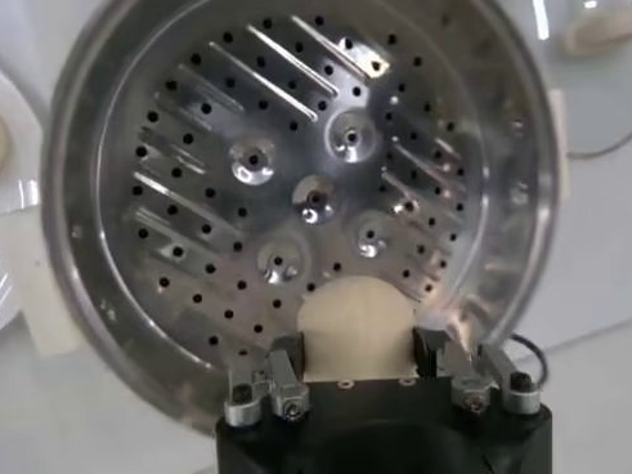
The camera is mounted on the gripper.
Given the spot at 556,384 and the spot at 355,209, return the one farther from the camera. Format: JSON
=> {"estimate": "spot at 556,384"}
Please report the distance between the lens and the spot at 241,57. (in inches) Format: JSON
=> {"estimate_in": 11}
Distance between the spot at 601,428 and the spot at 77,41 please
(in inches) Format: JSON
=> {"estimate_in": 21}
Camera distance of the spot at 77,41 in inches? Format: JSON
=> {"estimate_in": 8}
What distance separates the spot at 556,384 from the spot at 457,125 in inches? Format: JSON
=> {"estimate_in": 14}
